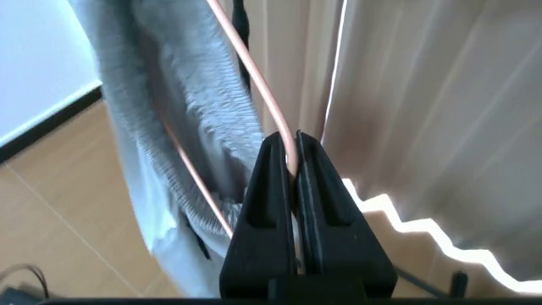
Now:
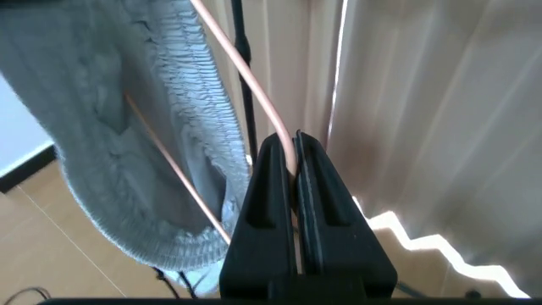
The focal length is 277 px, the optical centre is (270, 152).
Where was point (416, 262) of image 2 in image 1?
[407, 244]
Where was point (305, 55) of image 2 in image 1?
[305, 32]
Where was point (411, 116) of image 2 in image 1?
[411, 99]
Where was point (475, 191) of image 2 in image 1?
[470, 177]
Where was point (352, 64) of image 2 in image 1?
[354, 43]
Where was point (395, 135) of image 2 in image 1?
[394, 118]
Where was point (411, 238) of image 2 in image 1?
[403, 221]
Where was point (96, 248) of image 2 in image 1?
[87, 227]
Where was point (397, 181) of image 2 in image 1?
[393, 165]
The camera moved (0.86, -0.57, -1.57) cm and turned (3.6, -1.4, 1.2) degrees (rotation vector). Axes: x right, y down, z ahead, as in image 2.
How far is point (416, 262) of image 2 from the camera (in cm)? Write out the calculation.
Match in image 1: (407, 244)
Lens distortion: small
Without the rotation = (407, 244) rotated by (-3.6, 1.4, -1.2) degrees = (421, 262)
Parallax in x = 421 - 416 = 5 px, too small to triangulate
Estimated depth: about 98.4 cm
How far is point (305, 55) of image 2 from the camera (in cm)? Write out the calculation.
Match in image 1: (305, 32)
Lens distortion: small
Without the rotation = (305, 32) rotated by (-3.6, 1.4, -1.2) degrees = (309, 51)
Parallax in x = 309 - 305 = 4 px, too small to triangulate
Estimated depth: about 73.7 cm
